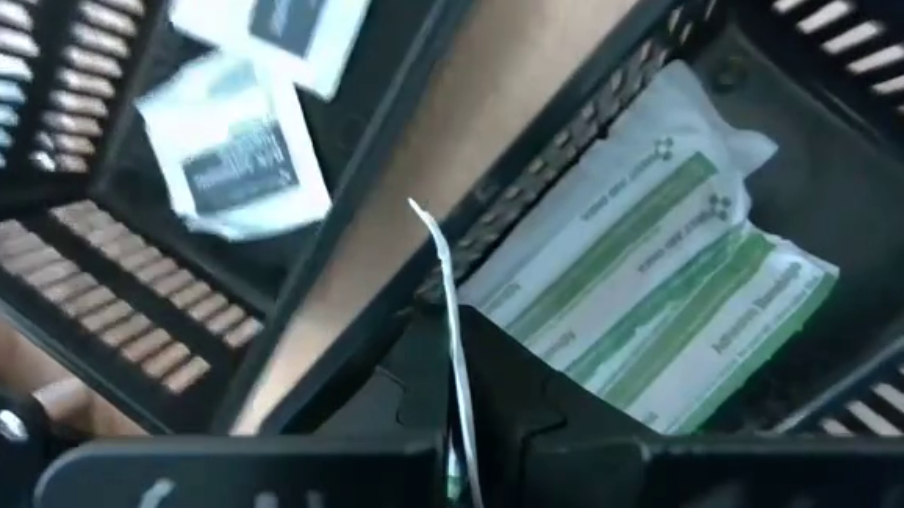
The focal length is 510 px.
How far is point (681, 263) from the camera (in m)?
0.129
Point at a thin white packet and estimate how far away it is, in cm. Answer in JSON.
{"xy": [227, 132], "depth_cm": 15.7}
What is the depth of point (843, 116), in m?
0.117
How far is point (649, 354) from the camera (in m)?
0.135
